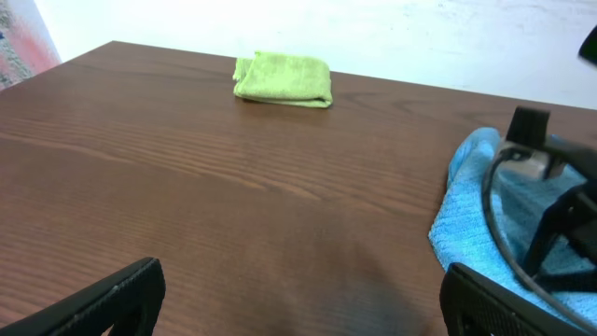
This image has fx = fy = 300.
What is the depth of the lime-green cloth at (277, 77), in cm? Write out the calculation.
Actual size ≈ 15.7 cm
Edges: (234, 73), (330, 84)
Size in pixels = √((330 - 234)² + (84 - 73)²) = 97 px
Depth = focal length × actual size / size in pixels = 300 × 15.7 / 97 = 48.6 cm
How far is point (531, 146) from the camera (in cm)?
22.3
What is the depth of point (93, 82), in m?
0.50
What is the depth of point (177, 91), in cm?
49.1
